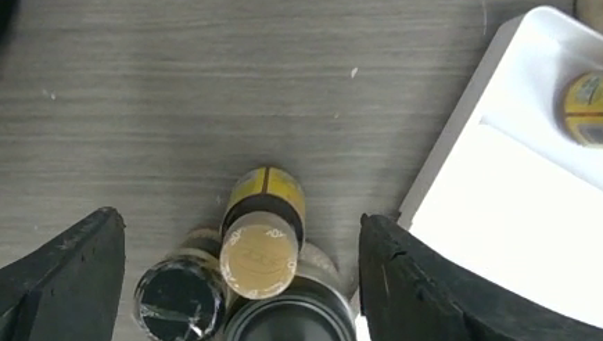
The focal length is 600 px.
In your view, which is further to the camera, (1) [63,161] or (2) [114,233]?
(1) [63,161]

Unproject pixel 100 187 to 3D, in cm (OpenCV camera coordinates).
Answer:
(-12.6, 1.1, 36.5)

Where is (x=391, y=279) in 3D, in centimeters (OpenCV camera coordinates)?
(1.6, 2.0, 11.2)

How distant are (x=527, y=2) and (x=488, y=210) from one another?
12.5 cm

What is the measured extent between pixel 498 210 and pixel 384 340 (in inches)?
10.66

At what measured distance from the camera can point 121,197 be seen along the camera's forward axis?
1.200 ft

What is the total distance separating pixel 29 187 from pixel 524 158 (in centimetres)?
30.3

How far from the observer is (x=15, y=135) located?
36.0 cm

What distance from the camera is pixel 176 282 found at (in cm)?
26.4

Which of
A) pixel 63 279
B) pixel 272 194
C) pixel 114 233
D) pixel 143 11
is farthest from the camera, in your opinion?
pixel 143 11

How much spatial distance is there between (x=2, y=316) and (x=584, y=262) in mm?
364

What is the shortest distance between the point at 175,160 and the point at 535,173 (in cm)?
21.6

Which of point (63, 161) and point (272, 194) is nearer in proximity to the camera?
point (272, 194)

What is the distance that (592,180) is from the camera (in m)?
0.371

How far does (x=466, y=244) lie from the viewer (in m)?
0.371

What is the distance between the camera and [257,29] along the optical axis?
0.359 m

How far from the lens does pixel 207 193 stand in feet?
1.205

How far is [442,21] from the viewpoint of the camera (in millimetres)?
362

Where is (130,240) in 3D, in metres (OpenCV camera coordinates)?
(-0.107, 0.044, 0.368)

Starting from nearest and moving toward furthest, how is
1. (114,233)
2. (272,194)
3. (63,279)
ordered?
(63,279) < (114,233) < (272,194)

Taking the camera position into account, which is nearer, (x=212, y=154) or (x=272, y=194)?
(x=272, y=194)

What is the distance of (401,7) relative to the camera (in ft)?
1.184

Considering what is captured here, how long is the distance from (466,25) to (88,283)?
0.307 m
